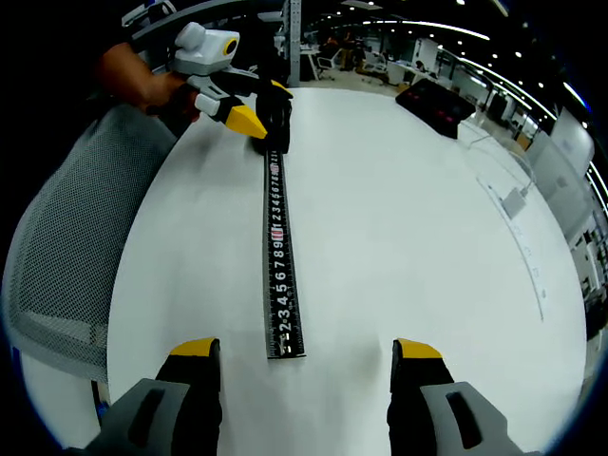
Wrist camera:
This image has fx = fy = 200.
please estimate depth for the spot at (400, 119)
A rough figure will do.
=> about 366 mm
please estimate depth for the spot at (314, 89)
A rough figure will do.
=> about 439 mm
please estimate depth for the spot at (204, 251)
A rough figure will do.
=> about 175 mm
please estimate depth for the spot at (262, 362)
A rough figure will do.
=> about 129 mm
